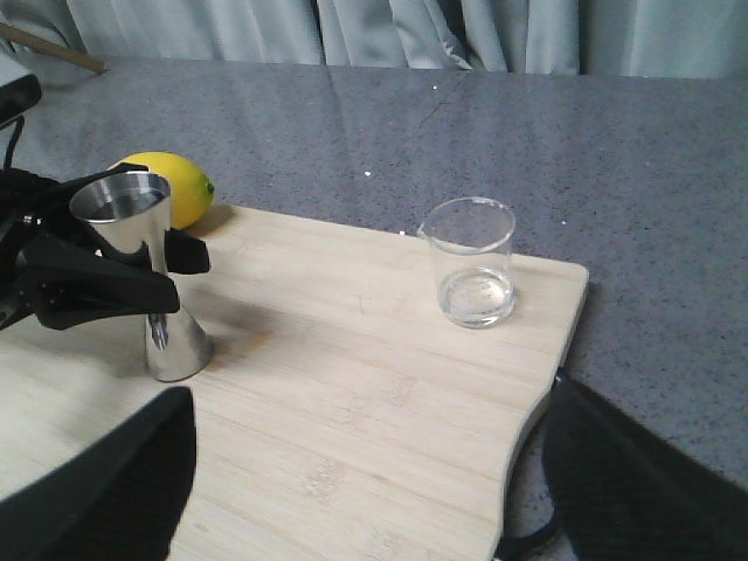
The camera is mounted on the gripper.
If the gripper must avoid moving toward the lemon, should it shift left or right in the camera image? Right
A stop to keep the lemon from being dragged toward the gripper should go on which side of the lemon, right or left, in the camera's view? Right
